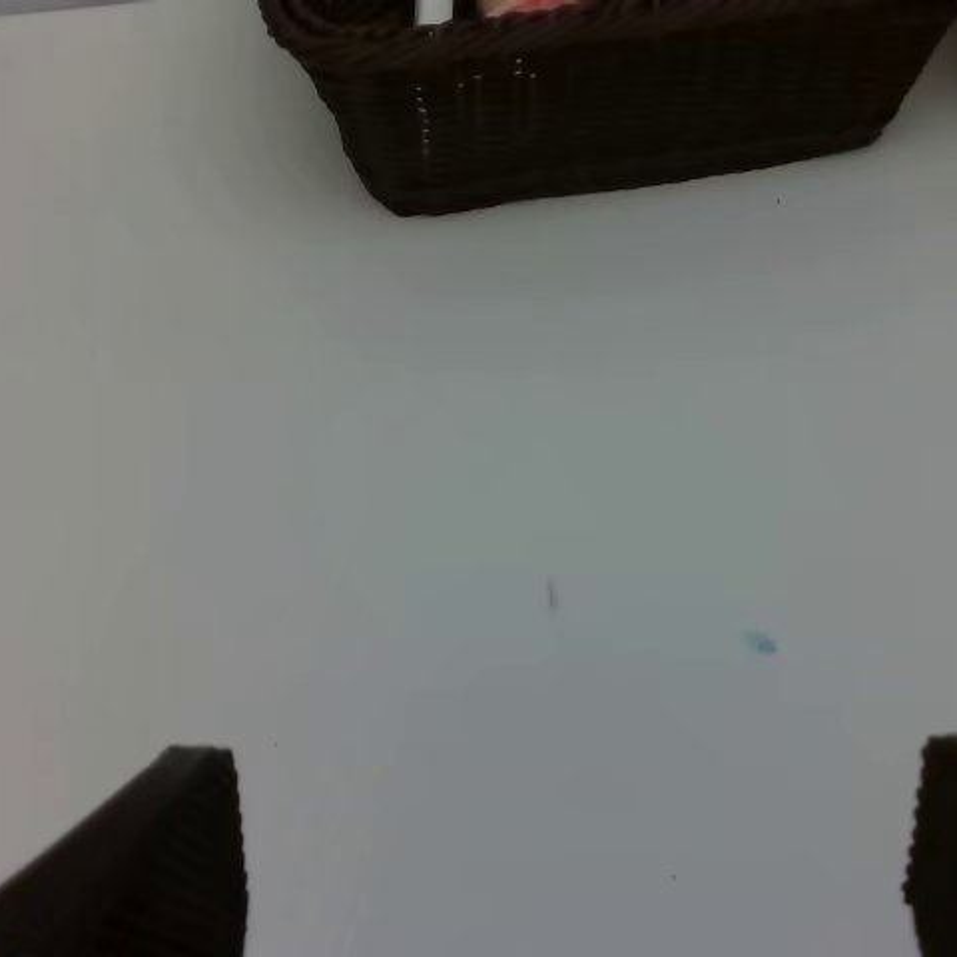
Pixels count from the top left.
Teleop check: in the wrist view, should I jog up or down to line up with the dark basket at pixel (605, 94), and how far?
A) down by 29 millimeters
B) up by 29 millimeters
B
From the jaws, how far left or right is the dark basket at pixel (605, 94)?
A) left by 24 millimeters
B) right by 24 millimeters
B
What's the range from the camera to the dark basket at pixel (605, 94)?
A) 487 millimeters
B) 248 millimeters
A
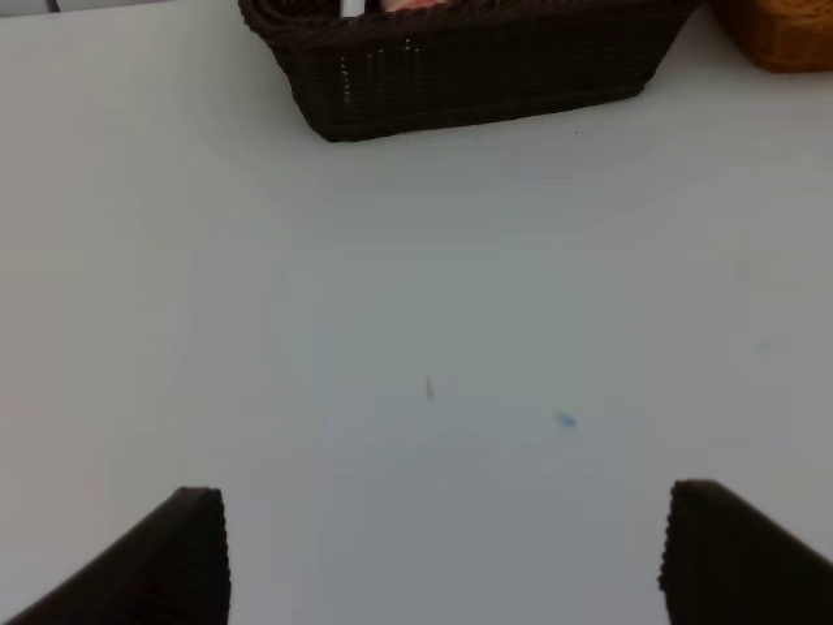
Teleop check: in the wrist view, should I jog up or down to line up with the dark basket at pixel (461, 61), and how far?
A) down by 29 millimeters
B) up by 29 millimeters
B
From the jaws, how far left or right is the dark basket?
A) right by 22 millimeters
B) left by 22 millimeters
A
What's the range from the camera to the dark basket?
A) 245 millimeters
B) 62 millimeters
C) 487 millimeters
D) 123 millimeters
C
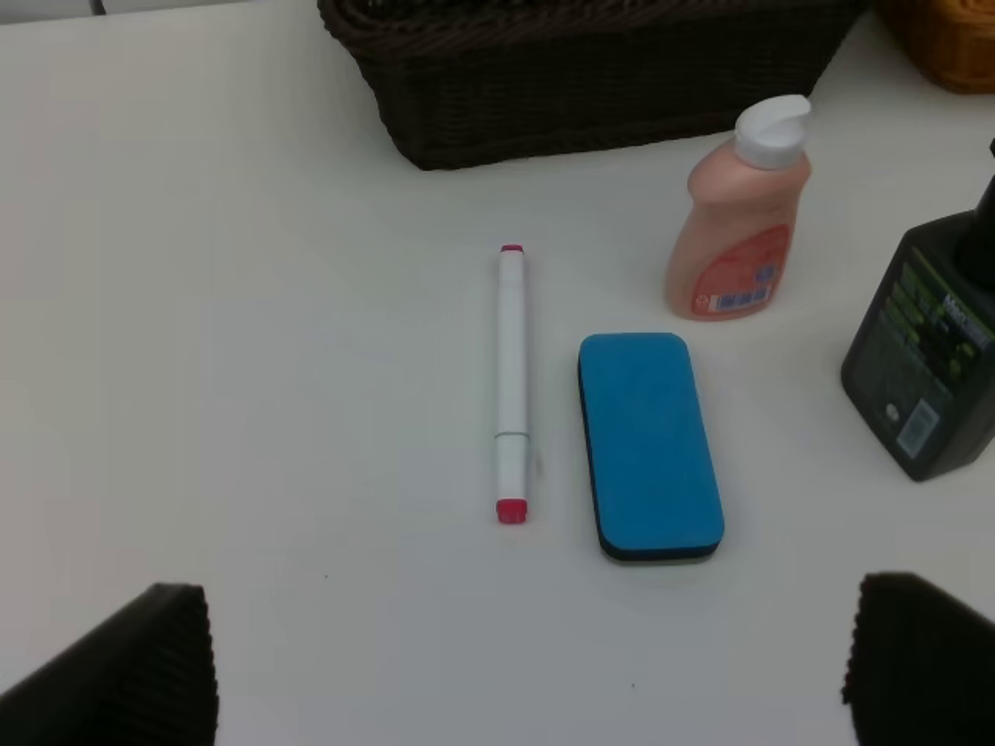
Teleop check: in the wrist view, should I jog up or down to line up with the white cap, and how far (millimeters)?
Up by 15 millimeters.
From the jaws, how far left or right is the white cap?
A) left by 109 millimeters
B) right by 109 millimeters
B
What's the range from the camera to the marker?
A) 203 millimeters
B) 445 millimeters
C) 42 millimeters
D) 92 millimeters
B
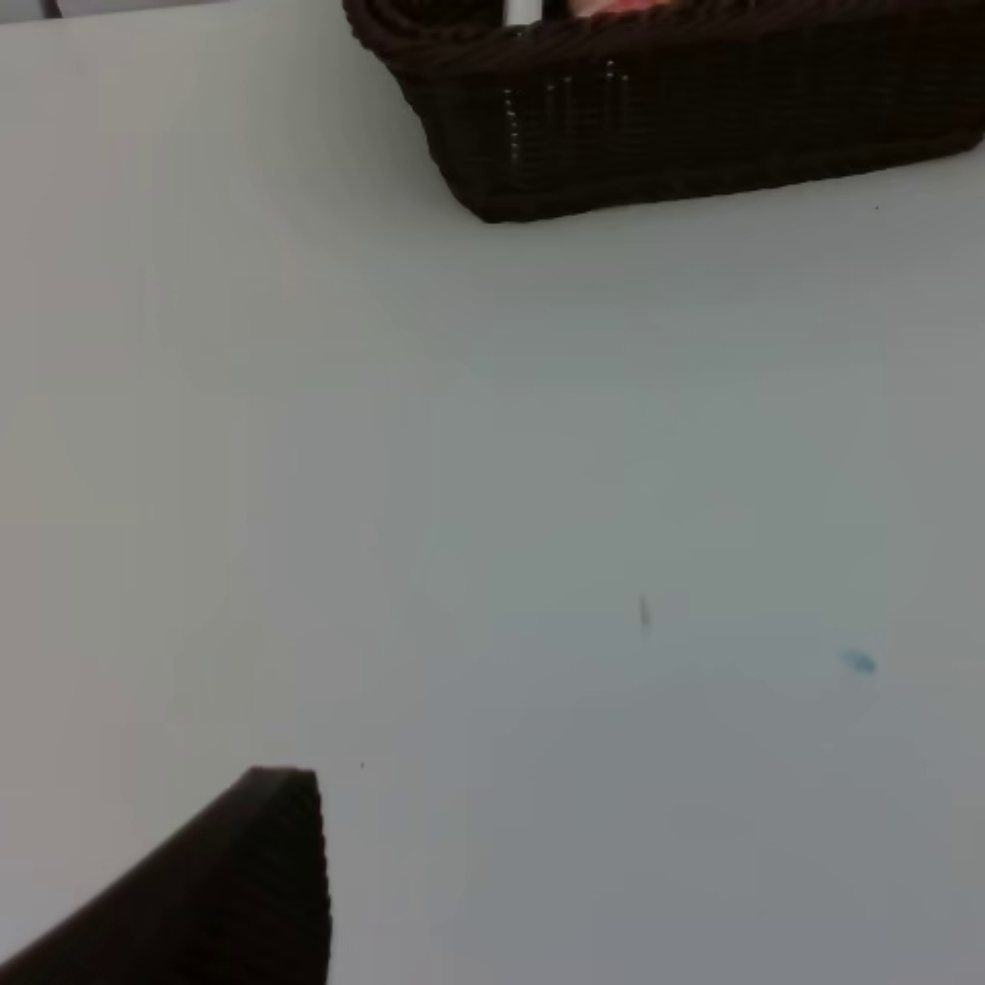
Teleop check: in the wrist view, should I jog up or down to line up with the dark basket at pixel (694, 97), and how far?
A) up by 29 millimeters
B) down by 29 millimeters
A
From the jaws, how far left or right is the dark basket?
A) left by 22 millimeters
B) right by 22 millimeters
B
What's the range from the camera to the dark basket?
A) 231 millimeters
B) 487 millimeters
B
